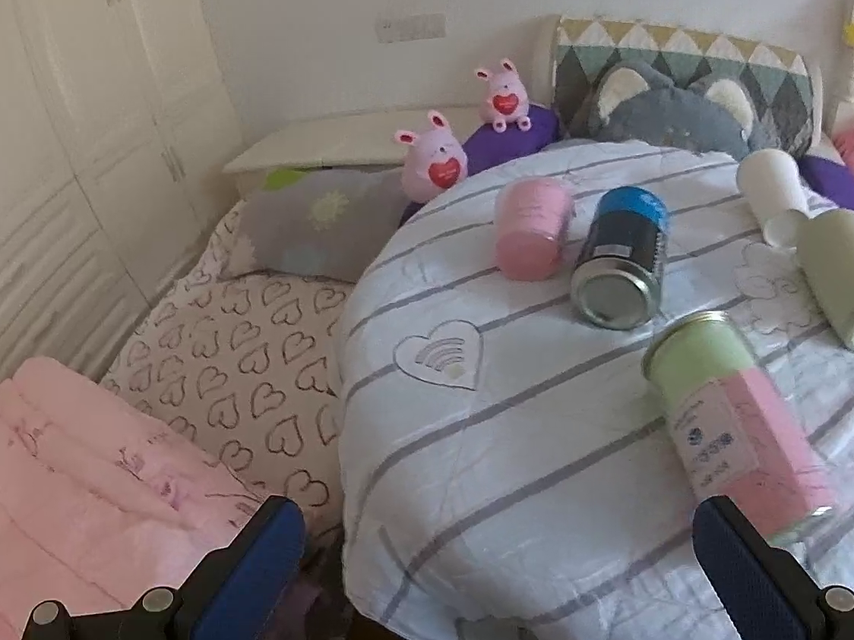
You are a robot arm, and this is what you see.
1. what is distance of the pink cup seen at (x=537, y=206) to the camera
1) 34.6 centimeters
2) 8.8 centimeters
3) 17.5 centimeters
1
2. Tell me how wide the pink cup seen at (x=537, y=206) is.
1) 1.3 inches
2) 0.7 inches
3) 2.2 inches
3
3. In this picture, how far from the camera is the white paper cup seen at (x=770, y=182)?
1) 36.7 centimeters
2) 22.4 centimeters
1
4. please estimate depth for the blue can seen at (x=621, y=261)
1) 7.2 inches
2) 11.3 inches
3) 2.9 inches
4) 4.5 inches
2
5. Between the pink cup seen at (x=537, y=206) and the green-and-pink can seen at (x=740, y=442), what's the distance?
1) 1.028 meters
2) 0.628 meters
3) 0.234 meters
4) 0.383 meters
3
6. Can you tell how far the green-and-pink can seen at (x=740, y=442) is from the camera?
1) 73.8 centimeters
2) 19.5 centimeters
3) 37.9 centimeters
2
